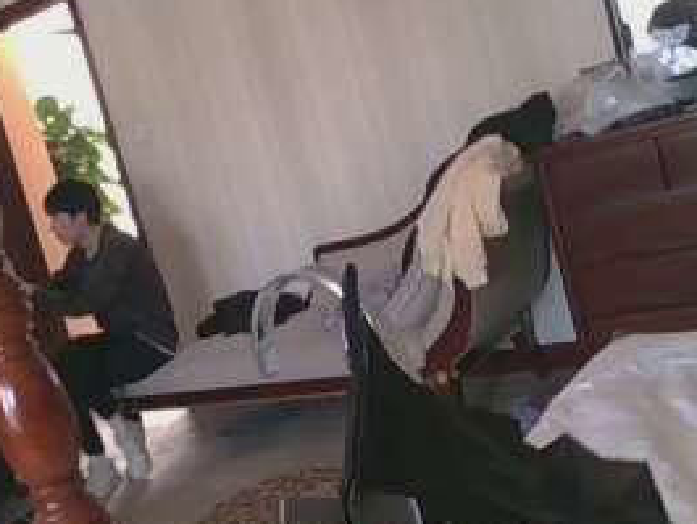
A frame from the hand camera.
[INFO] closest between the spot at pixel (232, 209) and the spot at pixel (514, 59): the spot at pixel (514, 59)
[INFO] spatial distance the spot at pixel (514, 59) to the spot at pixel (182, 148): 164 centimeters
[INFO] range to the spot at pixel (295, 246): 456 centimeters
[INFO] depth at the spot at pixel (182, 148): 474 centimeters
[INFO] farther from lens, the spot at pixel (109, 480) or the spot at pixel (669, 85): the spot at pixel (109, 480)
